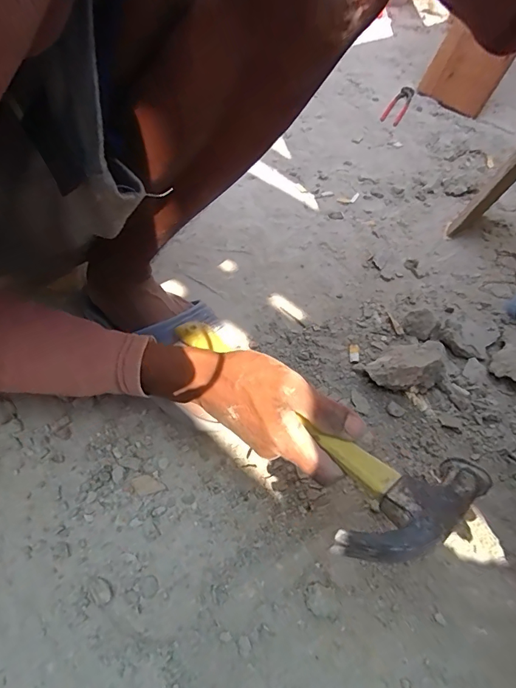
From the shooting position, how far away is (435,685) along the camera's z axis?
313mm

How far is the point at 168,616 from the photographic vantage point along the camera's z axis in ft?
1.05

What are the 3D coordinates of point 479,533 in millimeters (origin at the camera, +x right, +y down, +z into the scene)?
(209, 179, 392)

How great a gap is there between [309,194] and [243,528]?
1.935 feet

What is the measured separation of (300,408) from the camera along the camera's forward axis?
0.30 metres

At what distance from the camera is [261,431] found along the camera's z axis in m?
0.30

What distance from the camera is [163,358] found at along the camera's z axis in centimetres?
34.0

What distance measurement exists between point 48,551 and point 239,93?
0.37 meters

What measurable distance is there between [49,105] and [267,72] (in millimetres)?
123

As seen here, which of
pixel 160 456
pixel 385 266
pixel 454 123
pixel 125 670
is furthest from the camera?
pixel 454 123

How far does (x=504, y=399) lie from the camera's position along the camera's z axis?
50.0cm

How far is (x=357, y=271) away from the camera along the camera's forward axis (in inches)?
24.98

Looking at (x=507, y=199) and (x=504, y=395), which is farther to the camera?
(x=507, y=199)

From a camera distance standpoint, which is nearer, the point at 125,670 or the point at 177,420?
the point at 125,670

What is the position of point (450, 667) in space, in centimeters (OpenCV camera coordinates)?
(15.1, 25.4, 32.2)

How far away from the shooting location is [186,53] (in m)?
0.21

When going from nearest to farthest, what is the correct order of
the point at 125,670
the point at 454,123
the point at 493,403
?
the point at 125,670
the point at 493,403
the point at 454,123

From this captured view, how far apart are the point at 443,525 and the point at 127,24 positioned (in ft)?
1.07

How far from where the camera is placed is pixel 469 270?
0.67m

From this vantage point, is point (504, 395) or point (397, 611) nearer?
point (397, 611)

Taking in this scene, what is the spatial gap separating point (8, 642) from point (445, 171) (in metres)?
0.98

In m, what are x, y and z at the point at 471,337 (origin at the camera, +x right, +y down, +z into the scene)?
(0.271, -0.007, 0.536)

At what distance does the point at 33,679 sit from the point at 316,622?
0.700 feet
